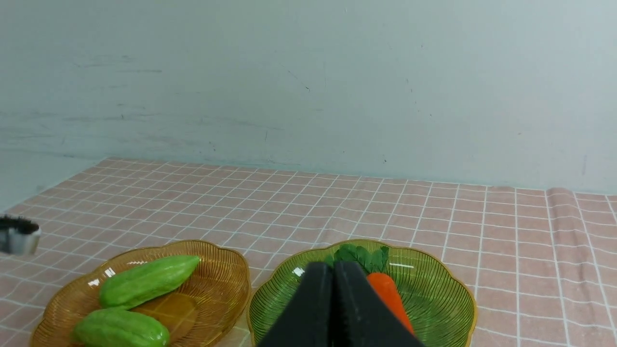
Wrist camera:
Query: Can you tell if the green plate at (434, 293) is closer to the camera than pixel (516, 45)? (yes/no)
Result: Yes
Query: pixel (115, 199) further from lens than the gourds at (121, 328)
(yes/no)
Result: Yes
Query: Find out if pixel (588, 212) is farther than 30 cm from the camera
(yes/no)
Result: Yes
